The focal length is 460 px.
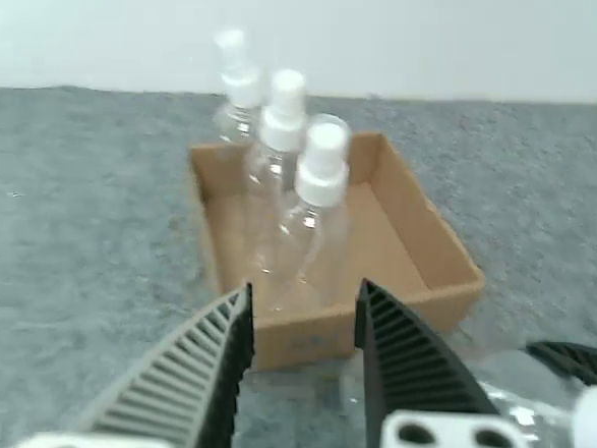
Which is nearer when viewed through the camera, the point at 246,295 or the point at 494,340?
the point at 246,295

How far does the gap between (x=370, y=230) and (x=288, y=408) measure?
170 mm

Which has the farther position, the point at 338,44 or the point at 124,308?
the point at 338,44

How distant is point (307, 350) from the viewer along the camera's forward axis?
0.296 meters

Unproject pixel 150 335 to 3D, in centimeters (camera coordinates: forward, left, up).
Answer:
(31.4, 10.1, -7.6)

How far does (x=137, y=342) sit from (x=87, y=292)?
5.8 centimetres

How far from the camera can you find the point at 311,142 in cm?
21.4

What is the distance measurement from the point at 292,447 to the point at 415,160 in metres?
0.307

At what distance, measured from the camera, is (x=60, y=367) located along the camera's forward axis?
292 mm

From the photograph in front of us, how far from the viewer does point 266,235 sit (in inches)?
15.17

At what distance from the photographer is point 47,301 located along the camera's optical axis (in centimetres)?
32.4

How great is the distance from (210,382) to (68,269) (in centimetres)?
29.7

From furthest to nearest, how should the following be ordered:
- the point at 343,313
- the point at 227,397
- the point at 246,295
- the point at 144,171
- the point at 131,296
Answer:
the point at 144,171
the point at 131,296
the point at 343,313
the point at 246,295
the point at 227,397

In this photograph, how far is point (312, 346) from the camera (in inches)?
11.55

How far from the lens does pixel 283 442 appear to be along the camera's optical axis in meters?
0.275

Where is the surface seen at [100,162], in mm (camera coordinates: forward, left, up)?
(432, 185, 57)

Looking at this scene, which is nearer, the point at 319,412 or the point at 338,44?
the point at 319,412

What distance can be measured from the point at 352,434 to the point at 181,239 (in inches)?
7.76

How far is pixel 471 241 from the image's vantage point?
402 mm

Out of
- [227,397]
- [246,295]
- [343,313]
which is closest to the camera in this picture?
[227,397]

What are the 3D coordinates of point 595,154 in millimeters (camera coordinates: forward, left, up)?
(530, -346, 81)

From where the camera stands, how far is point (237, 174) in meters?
0.395

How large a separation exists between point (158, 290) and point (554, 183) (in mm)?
407
